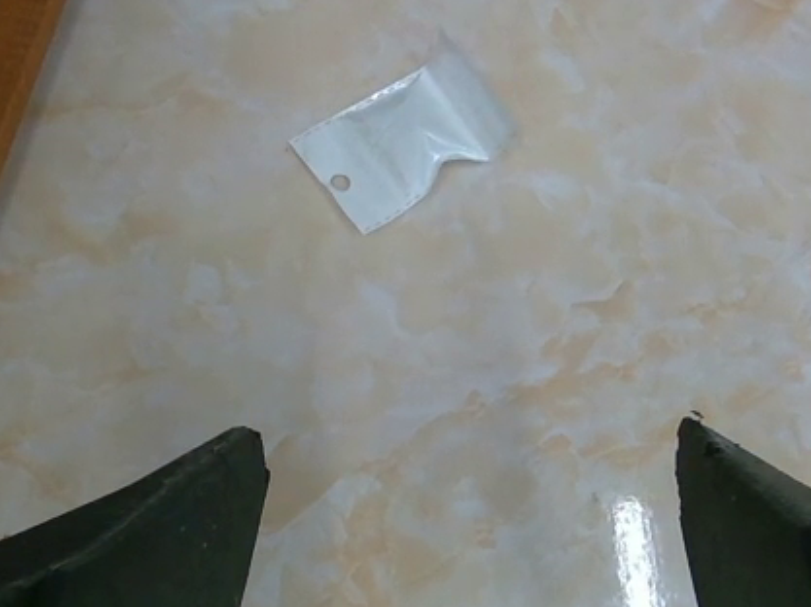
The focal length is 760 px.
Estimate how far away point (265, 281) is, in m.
0.289
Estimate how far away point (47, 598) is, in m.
0.074
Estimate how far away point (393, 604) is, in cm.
27.0
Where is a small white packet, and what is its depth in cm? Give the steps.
Pixel: (380, 152)
Edges: (329, 191), (485, 85)
Size in the image = sqrt((485 - 329)^2 + (191 - 85)^2) = 189 px
Actual size ≈ 8.1 cm
Distance = focal length * actual size / size in the image = 760 * 8.1 / 189 = 32.6 cm
